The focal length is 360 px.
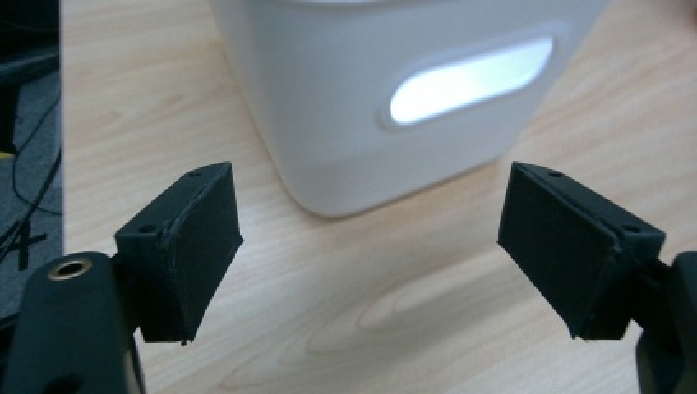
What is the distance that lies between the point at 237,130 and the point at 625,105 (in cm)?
31.6

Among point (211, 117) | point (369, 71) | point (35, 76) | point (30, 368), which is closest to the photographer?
point (30, 368)

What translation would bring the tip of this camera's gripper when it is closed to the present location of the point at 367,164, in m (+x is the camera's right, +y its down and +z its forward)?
(0.005, -0.012, 0.080)

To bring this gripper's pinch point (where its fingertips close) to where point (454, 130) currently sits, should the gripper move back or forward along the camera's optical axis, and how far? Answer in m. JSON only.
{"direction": "forward", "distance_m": 0.089}

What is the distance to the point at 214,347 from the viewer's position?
0.188 meters

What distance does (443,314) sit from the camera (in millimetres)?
200

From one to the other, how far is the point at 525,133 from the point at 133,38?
0.353 metres

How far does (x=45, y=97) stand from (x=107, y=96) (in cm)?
115.6

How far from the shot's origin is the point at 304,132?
0.521 feet

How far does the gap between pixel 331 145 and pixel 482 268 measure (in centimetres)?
12.2

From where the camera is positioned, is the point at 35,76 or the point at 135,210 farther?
the point at 35,76

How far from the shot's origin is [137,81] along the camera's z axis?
0.296 m

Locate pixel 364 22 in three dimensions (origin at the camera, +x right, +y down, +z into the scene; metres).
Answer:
(0.005, -0.058, 0.118)

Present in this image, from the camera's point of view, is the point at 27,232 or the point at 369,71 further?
the point at 27,232

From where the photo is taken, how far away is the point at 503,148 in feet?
0.827

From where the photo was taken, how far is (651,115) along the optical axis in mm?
288

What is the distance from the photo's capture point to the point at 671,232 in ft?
0.755

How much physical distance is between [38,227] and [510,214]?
1.140 m

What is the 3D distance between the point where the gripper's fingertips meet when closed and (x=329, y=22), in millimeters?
53

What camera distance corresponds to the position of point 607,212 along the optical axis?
0.249 ft

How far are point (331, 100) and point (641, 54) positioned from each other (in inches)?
13.86

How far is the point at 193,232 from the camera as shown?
7.8cm

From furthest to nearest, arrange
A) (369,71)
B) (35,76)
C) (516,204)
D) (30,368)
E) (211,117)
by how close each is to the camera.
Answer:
(35,76), (211,117), (369,71), (516,204), (30,368)

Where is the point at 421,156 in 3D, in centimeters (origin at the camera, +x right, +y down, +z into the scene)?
(4.2, -2.3, 20.4)

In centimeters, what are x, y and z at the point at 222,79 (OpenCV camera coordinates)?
(-10.6, -9.9, 30.0)

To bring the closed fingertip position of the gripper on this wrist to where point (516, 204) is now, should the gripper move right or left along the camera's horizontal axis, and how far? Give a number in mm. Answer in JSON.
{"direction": "right", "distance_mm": 42}

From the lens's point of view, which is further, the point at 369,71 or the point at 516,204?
the point at 369,71
